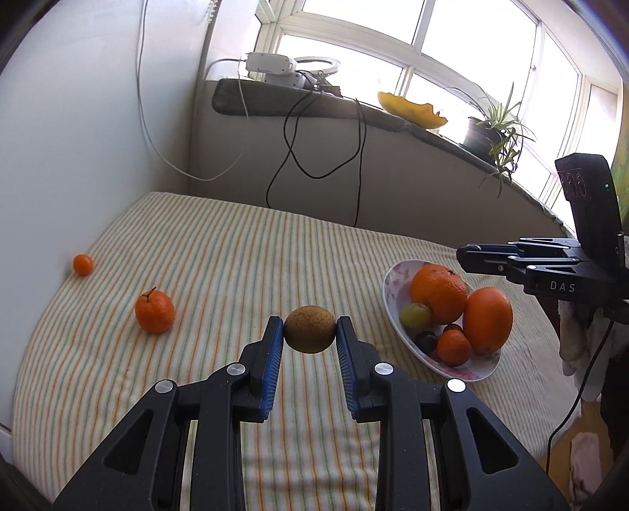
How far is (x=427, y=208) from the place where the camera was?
582 mm

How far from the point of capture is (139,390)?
13.2cm

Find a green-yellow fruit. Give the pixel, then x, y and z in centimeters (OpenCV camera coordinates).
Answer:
(416, 315), at (10.6, 5.3, 22.0)

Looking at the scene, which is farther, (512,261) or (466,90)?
(466,90)

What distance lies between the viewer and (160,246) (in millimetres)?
255

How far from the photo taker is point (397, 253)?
36.6 cm

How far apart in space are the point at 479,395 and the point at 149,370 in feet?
1.066

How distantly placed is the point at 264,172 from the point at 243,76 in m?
0.241

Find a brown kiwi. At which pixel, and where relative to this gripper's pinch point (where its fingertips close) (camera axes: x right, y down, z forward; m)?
(309, 329), offset (0.000, -0.004, -0.024)

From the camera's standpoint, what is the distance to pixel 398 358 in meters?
0.216

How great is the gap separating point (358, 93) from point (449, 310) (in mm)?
1239

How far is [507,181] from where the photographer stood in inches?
20.29

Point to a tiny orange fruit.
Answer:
(83, 263)

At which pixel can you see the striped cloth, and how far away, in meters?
[244,260], 0.275 meters

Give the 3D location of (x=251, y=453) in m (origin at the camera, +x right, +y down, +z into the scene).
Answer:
(-0.040, 0.131, 0.123)

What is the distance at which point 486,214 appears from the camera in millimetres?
587

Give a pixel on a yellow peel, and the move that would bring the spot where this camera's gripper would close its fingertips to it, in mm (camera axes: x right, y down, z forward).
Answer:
(413, 110), offset (235, -376, 302)

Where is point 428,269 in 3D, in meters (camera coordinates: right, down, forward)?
(0.136, 0.009, 0.252)

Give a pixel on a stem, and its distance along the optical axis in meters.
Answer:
(148, 295), 0.166 meters

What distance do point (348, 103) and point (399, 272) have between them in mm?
377

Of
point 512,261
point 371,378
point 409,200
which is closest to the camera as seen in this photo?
point 371,378

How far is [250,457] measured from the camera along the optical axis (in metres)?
0.120

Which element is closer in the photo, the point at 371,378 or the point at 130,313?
the point at 371,378
